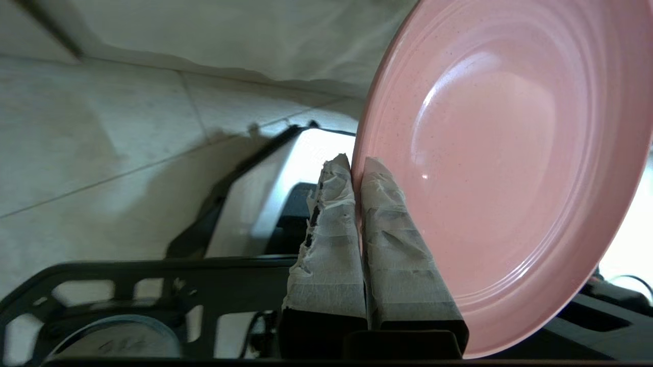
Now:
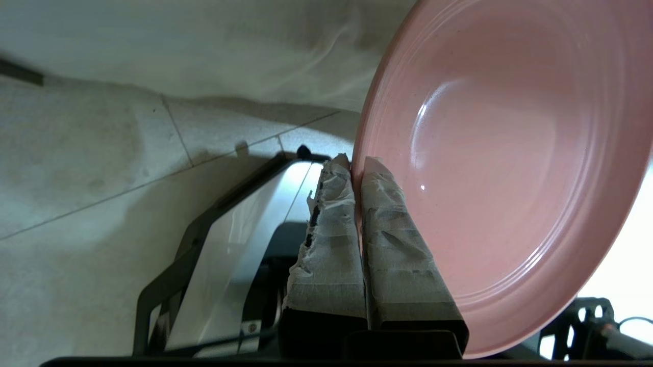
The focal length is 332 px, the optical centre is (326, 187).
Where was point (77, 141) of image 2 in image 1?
[105, 117]
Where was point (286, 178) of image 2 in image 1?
[297, 146]
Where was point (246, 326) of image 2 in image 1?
hidden
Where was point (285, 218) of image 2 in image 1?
[299, 180]
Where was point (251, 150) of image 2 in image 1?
[262, 131]
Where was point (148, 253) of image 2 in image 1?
[166, 225]
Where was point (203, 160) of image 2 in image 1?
[218, 139]
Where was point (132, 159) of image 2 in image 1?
[154, 135]
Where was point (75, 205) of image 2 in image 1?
[101, 176]
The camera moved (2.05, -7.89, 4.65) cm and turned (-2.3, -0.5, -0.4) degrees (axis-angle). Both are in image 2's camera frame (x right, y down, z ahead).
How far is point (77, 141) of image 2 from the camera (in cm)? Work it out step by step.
Same point in image 1: (105, 117)
Lens distortion: small
With the camera's turn undone = (105, 117) rotated by (2.3, 0.5, 0.4) degrees = (108, 102)
Shift in y = 102 - 141 = -39 px
Pixels from centre = 102 - 187 = -85 px
Depth = (focal length * move down - pixels from centre * move ahead) / shift = (332 * (-7.89) - (-85) * 4.65) / (-39) = (-2619.48 - (-395.25)) / (-39) = -2224.23 / (-39) = 57.0 cm
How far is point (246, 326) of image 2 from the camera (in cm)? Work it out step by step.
Same point in image 1: hidden, so can't triangulate
Estimated depth ≈ 49.8 cm
